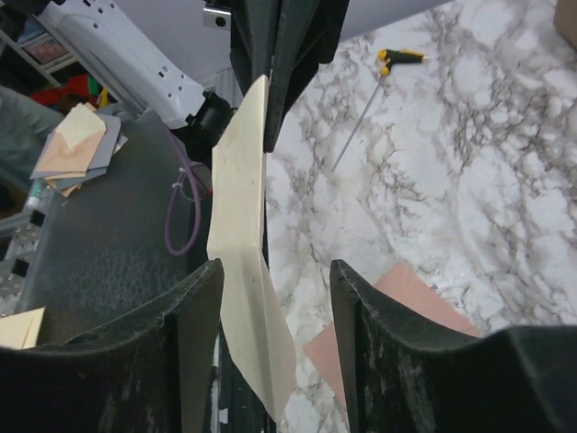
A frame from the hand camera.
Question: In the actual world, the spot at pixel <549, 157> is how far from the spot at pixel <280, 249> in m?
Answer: 0.371

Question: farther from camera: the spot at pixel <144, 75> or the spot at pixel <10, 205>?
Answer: spot at pixel <10, 205>

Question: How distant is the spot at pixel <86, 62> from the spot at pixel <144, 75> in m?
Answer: 0.378

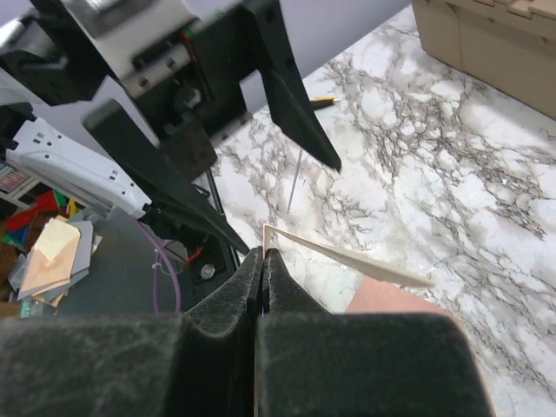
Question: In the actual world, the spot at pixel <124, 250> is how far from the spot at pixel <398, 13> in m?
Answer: 0.792

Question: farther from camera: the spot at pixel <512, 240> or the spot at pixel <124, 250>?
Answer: spot at pixel <124, 250>

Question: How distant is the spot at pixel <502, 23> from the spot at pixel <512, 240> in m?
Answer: 0.266

